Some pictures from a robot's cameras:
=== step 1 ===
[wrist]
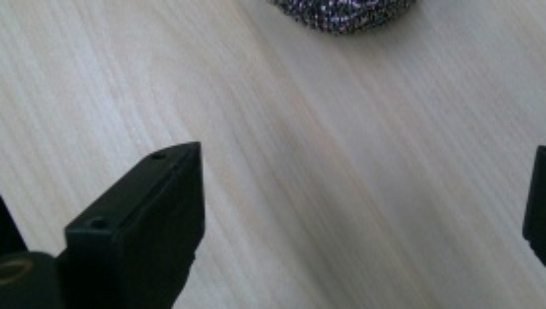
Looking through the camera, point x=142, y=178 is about 3.2 inches away.
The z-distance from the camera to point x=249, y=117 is 5.8 inches.
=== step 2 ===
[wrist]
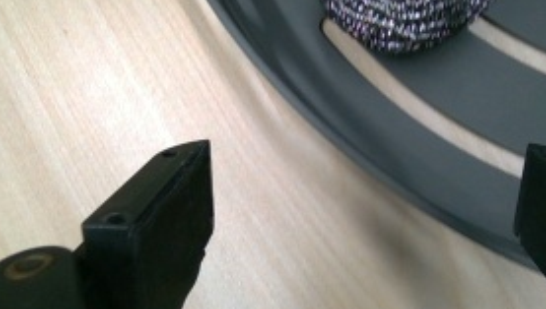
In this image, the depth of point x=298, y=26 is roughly 6.6 inches.
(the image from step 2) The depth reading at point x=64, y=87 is 7.4 inches.
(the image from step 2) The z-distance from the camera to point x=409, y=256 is 6.3 inches.
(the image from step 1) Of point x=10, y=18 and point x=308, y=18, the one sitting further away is point x=10, y=18.
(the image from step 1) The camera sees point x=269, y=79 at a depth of 5.8 inches.
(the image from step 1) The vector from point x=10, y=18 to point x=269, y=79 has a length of 3.9 inches.
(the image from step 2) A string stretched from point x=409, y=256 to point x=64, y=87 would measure 6.1 inches.
